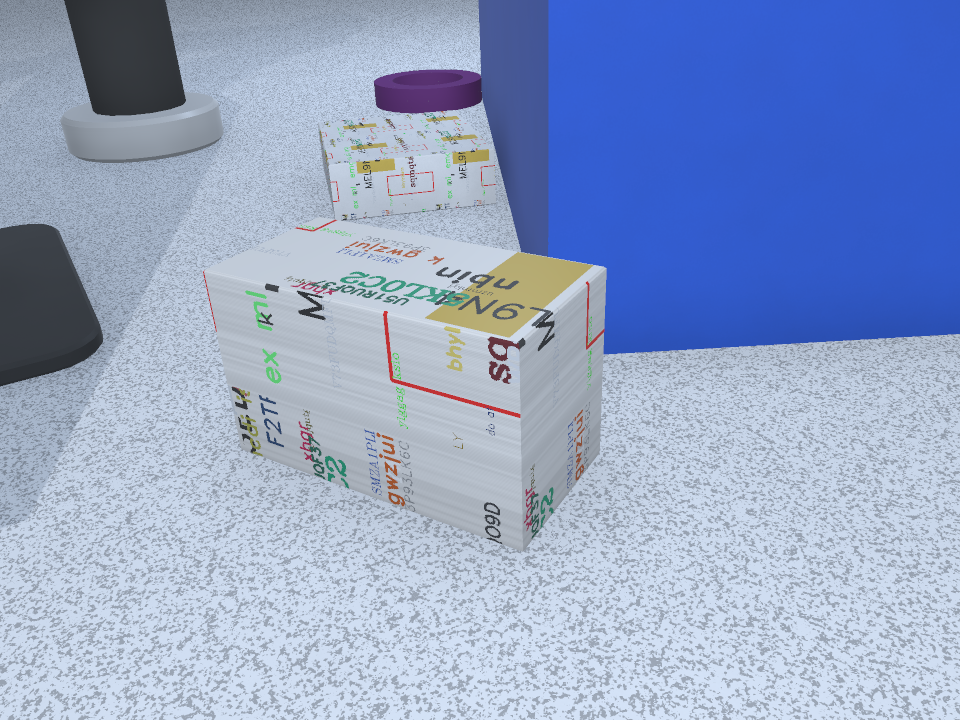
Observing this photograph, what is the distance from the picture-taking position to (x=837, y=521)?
271 mm

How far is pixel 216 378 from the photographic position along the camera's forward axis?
373 mm

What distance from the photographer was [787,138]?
334 mm

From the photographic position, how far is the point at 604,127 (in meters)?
0.328

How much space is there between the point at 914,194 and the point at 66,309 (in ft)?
1.331

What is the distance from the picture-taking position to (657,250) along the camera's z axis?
35.5 cm

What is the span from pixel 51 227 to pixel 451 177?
0.869ft

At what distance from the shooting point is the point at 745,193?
1.130 ft

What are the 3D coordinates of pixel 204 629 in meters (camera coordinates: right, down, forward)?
(-0.081, 0.079, 0.241)

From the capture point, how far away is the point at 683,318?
371 millimetres

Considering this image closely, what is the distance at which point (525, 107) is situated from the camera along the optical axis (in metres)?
0.416

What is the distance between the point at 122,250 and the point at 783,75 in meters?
0.404

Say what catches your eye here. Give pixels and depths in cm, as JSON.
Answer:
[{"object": "box", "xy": [417, 369], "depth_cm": 25.2}]

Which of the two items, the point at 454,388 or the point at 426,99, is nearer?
the point at 454,388

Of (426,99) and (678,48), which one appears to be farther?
(426,99)

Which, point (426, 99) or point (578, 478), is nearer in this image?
point (578, 478)

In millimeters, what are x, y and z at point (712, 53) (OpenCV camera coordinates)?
(90, -118, 317)

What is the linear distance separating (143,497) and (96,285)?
22.3cm
